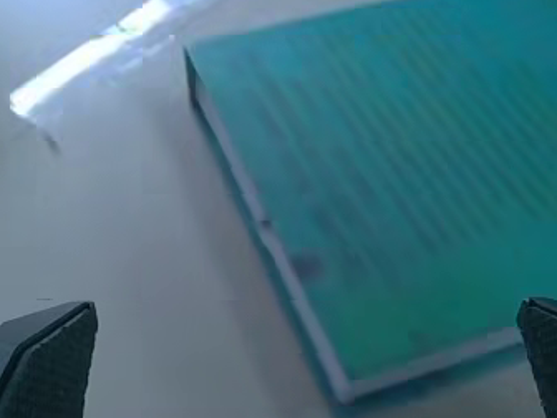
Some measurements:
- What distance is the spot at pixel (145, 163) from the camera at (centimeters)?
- roughly 25.1 centimeters
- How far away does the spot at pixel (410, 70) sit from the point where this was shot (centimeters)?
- roughly 25.7 centimeters
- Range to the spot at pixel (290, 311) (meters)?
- roughly 0.204 meters
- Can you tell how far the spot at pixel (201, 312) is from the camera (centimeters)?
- roughly 20.2 centimeters
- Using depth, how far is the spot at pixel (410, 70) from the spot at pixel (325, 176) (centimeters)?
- roughly 6.7 centimeters
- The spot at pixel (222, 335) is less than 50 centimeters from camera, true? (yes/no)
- yes
